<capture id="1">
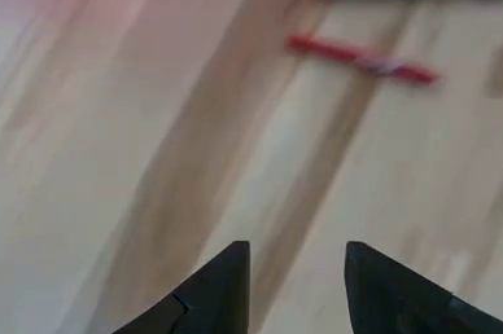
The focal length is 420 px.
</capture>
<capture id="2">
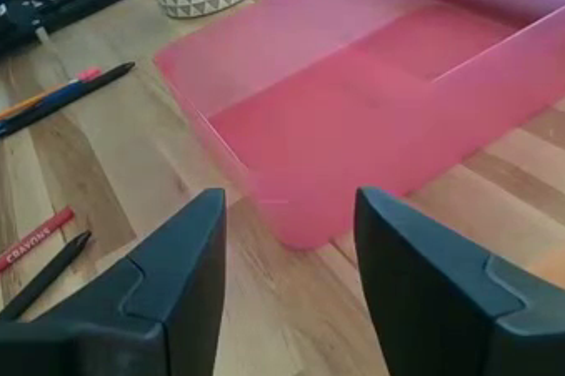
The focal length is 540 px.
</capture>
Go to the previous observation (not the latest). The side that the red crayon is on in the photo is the right.
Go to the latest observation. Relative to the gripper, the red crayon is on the left.
